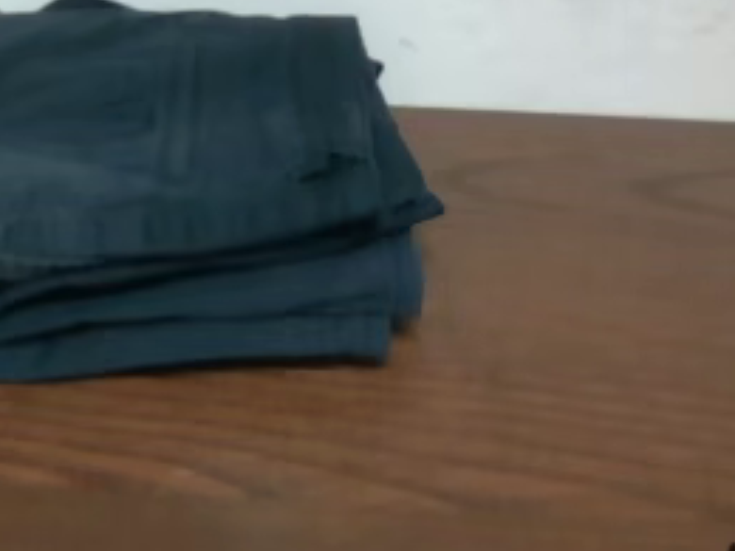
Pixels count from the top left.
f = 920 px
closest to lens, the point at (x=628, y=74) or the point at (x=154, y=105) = point at (x=154, y=105)
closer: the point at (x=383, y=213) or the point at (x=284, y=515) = point at (x=284, y=515)
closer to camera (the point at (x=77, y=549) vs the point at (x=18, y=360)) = point at (x=77, y=549)
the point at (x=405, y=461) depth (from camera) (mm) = 340
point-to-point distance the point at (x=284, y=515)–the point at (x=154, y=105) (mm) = 232
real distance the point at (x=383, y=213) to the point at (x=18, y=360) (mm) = 165
